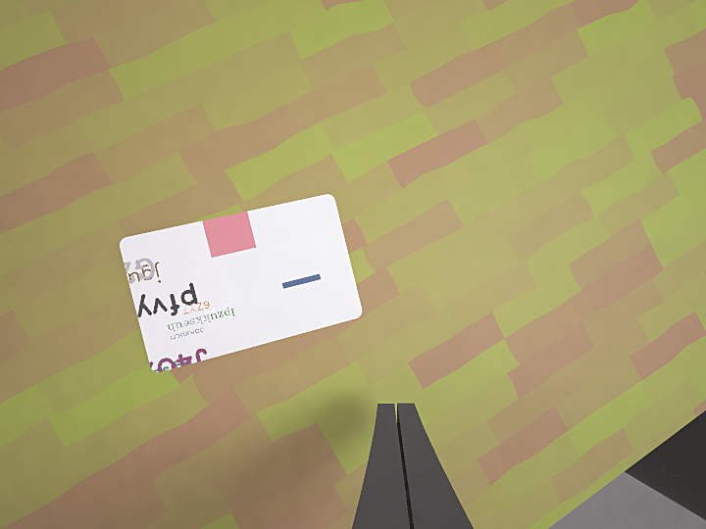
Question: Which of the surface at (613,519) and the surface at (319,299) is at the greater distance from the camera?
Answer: surface at (613,519)

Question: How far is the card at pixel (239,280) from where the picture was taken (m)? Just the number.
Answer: 0.152

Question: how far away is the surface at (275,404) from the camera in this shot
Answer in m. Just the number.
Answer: 0.153

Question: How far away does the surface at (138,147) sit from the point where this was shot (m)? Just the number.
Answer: 0.147

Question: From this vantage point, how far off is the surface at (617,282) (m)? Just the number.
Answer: 0.181

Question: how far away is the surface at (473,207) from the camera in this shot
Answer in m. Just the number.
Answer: 0.170

